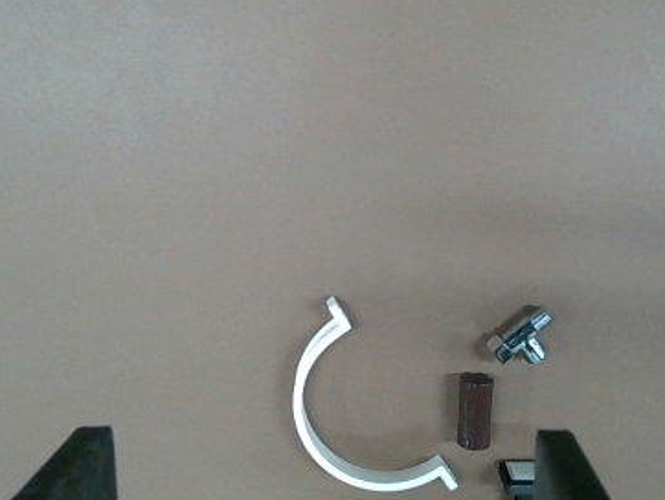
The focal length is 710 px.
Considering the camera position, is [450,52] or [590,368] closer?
[450,52]

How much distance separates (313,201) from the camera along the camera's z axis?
23.91 inches

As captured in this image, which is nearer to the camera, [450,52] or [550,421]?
[450,52]

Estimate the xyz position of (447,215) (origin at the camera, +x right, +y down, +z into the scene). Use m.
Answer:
(0.099, -0.030, 0.611)

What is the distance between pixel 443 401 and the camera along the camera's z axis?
0.640m

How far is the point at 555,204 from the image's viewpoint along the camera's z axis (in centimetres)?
61.0

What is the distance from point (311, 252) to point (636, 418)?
1.093ft

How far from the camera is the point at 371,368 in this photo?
2.080 ft

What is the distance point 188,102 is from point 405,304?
0.252 m

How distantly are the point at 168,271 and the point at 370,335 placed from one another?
7.17 inches

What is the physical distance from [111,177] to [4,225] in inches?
3.86

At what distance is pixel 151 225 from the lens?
0.609m

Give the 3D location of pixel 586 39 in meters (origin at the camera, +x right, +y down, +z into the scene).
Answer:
(0.217, -0.179, 0.585)

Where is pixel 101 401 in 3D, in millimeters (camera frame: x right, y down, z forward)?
(-199, 130, 636)

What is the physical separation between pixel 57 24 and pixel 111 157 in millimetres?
115

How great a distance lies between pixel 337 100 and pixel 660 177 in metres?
0.291

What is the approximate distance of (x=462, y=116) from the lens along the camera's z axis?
596 mm

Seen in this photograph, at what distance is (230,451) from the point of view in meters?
0.645

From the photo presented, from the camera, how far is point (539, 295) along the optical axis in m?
0.624

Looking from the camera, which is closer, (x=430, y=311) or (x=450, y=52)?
(x=450, y=52)

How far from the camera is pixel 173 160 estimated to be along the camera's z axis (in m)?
0.600
